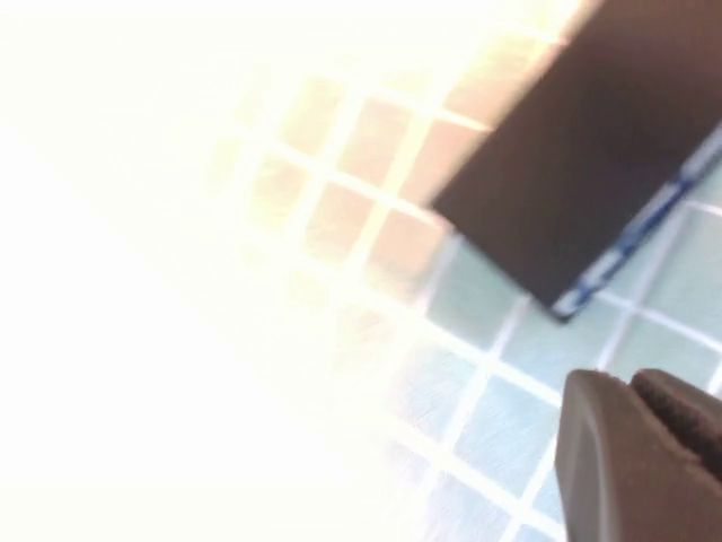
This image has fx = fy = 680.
depth at the case at [587, 169]:
9.7 inches
distance camera to the spot at [253, 238]:
14.1 inches
the spot at [292, 501] depth value:
12.8 inches
the spot at [686, 377] z-depth:
10.2 inches
